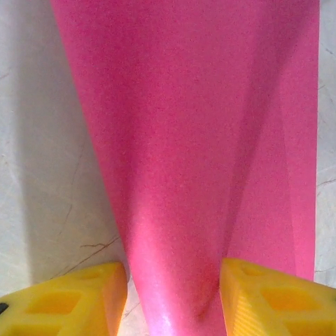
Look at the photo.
In the tool frame, the paper located at (192,140) is offset from the fingertips by 0.8 centimetres to the right, 4.1 centimetres up and 1.9 centimetres forward.
